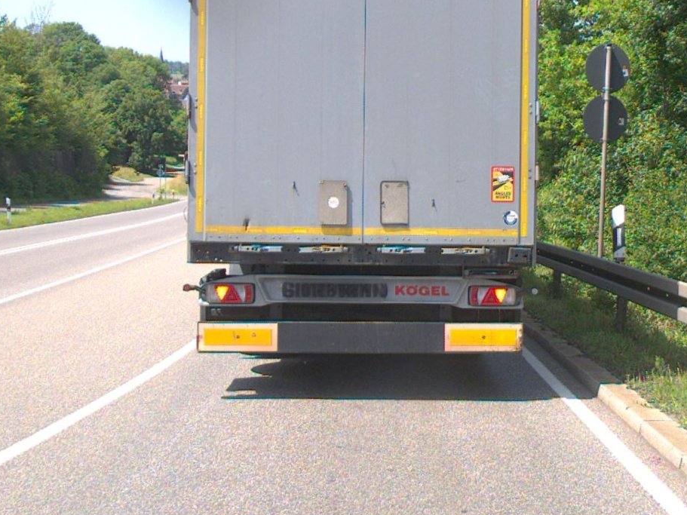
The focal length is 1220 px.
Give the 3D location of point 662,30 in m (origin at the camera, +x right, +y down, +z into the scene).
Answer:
(4.73, -3.21, 17.69)

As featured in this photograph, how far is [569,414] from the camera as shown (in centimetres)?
846

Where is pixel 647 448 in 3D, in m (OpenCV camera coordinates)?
(1.84, 1.10, 7.33)

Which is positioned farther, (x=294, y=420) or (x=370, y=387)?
(x=370, y=387)

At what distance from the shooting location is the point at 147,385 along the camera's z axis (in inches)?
378

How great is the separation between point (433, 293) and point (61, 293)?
9.84 m

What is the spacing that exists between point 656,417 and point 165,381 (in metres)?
4.02

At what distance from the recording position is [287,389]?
938cm

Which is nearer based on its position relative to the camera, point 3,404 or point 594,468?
point 594,468

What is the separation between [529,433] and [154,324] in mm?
6893

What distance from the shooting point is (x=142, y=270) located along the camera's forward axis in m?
22.6

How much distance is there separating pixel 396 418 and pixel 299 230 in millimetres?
1460

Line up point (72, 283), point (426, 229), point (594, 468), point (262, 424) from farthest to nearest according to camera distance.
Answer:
point (72, 283) → point (426, 229) → point (262, 424) → point (594, 468)

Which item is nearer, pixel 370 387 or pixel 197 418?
pixel 197 418

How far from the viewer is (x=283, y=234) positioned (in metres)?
8.79

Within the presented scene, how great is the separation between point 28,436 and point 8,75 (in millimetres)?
70983

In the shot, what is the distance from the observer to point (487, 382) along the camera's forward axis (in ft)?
31.1

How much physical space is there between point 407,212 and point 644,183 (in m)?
12.8

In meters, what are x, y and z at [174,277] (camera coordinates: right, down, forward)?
(-2.84, 0.32, 20.84)

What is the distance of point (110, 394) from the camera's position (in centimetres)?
912

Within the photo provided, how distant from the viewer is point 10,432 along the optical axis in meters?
7.78

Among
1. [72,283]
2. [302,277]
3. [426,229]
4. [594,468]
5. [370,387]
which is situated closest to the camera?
[594,468]

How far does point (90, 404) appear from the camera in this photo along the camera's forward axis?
8916 mm
